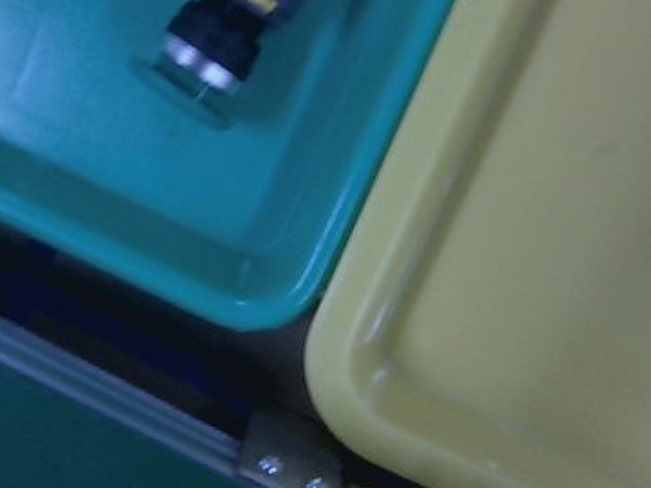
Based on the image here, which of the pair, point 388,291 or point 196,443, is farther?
point 388,291

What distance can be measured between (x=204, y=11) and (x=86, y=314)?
4.60 inches

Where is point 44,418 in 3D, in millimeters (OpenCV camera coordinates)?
(-79, 49, 234)

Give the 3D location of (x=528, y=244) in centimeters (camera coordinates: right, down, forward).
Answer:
(6.9, 0.0, 28.7)

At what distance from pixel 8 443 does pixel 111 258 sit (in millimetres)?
66

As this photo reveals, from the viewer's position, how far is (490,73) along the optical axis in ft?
0.879

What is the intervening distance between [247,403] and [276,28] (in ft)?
0.423

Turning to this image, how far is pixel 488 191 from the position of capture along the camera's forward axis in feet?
0.937

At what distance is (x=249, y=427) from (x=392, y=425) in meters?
0.046

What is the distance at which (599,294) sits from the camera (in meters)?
0.289

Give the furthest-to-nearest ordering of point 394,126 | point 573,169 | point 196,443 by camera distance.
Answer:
point 573,169, point 394,126, point 196,443

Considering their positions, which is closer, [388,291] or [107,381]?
[107,381]

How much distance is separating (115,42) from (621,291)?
0.191 meters

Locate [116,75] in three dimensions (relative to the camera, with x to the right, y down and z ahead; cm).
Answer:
(-7.1, -5.8, 28.7)

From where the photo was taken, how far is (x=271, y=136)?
288 mm

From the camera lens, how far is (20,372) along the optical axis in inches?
9.14

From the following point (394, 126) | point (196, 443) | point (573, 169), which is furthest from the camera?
point (573, 169)

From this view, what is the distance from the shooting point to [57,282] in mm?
300

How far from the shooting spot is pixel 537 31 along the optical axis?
278 millimetres

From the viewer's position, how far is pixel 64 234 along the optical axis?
10.68 inches

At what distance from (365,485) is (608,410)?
9.1 centimetres

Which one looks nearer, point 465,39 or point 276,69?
point 465,39

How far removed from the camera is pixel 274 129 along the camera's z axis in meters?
0.288
